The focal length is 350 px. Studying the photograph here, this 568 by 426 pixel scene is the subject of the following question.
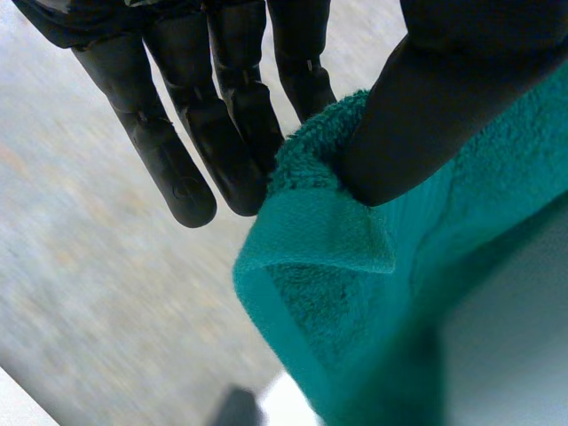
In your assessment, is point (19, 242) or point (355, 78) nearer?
point (19, 242)

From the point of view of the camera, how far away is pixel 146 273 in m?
0.600

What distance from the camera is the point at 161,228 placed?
0.611 metres

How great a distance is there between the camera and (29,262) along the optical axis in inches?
22.47

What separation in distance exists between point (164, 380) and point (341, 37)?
2.381ft

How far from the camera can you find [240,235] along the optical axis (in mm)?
633

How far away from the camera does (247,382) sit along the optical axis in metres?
0.612

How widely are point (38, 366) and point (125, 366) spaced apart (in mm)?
133

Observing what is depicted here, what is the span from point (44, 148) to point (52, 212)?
0.364 ft

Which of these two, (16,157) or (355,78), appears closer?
(16,157)

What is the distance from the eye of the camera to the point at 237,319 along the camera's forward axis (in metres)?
0.619

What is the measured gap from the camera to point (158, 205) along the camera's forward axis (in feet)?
2.012

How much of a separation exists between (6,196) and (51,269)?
14.2cm

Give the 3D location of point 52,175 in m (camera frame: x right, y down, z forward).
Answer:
(-0.395, -0.069, 0.588)

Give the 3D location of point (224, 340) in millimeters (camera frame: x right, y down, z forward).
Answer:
(-107, 219, 612)

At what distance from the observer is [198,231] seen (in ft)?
2.035
